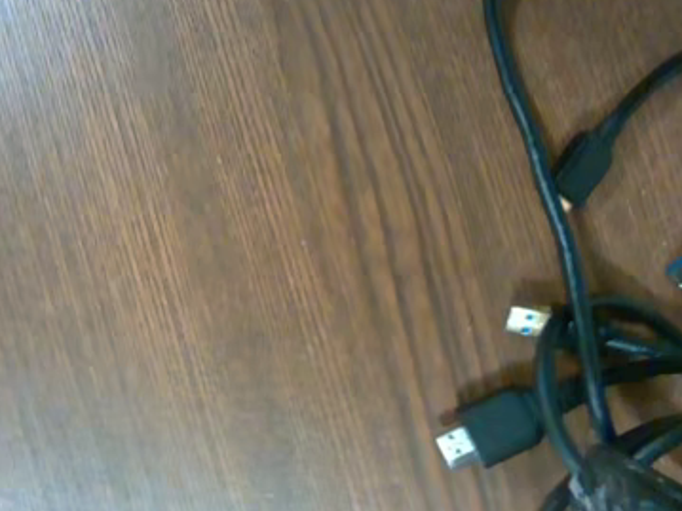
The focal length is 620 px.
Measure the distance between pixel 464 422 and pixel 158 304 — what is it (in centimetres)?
11.7

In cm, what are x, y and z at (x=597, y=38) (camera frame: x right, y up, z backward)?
(8.9, 7.5, -22.2)

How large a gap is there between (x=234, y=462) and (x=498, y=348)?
104 mm

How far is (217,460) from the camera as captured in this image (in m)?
0.224

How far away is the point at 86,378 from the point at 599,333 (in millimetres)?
184

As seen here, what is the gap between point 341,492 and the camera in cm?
22.4

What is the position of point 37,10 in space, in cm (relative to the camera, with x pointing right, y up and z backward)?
(-11.6, 9.4, -22.5)

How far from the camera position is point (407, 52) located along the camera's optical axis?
0.223 meters

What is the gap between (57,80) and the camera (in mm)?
225

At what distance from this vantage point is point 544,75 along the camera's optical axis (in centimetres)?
22.3

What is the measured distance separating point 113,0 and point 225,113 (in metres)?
0.061

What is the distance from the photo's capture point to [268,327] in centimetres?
22.4

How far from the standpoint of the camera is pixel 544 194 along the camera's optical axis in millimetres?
218

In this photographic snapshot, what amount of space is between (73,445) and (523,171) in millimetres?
194

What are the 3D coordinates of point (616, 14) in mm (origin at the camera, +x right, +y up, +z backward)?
(95, 84, -222)

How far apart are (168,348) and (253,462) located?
0.172ft

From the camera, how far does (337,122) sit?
0.224 m

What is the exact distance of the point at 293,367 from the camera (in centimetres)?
22.4
